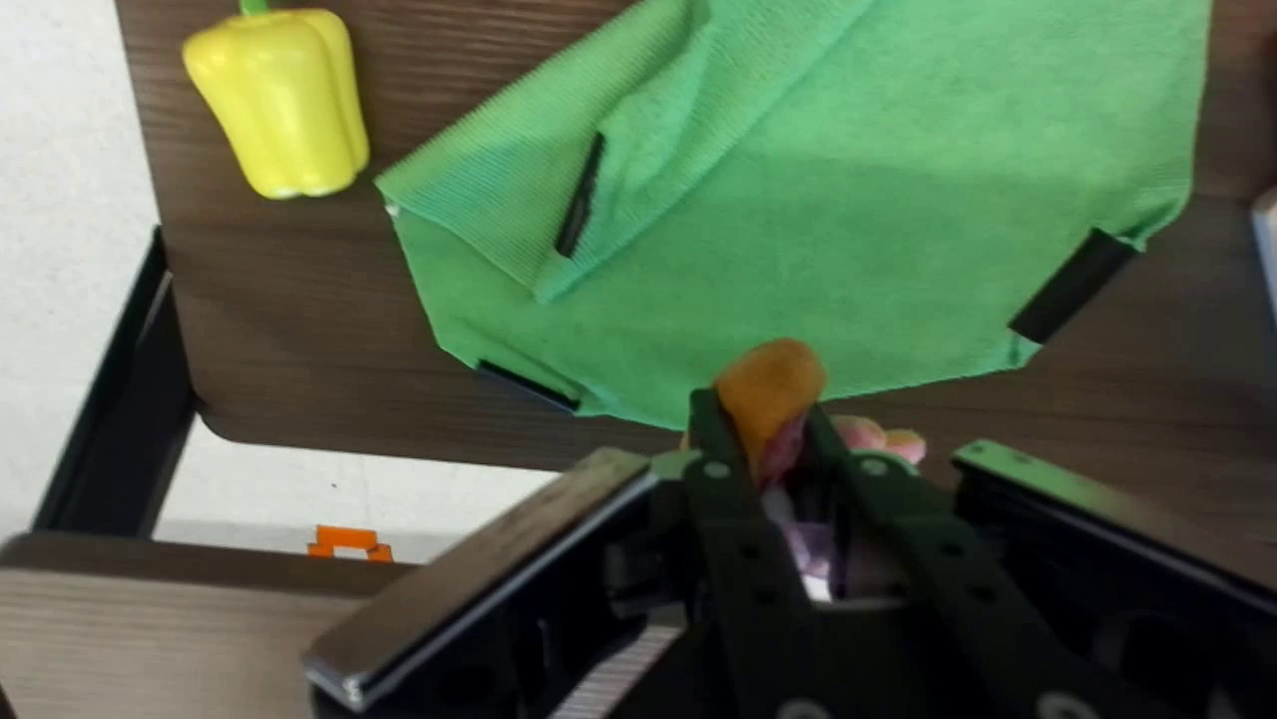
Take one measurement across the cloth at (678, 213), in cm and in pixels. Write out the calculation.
Physical span ~ 30.2 cm
Opposite edges: (392, 213), (1176, 213)
Span in pixels = 1176 - 392 = 784 px
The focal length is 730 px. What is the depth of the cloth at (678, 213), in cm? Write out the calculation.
Depth = focal length * physical span / span in pixels = 730 * 30.2 / 784 = 28.1 cm
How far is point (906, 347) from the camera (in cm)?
31.2
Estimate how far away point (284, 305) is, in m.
0.314
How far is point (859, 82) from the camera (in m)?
0.263
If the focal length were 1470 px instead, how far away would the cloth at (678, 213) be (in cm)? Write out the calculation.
Depth = focal length * physical span / span in pixels = 1470 * 30.2 / 784 = 56.6 cm
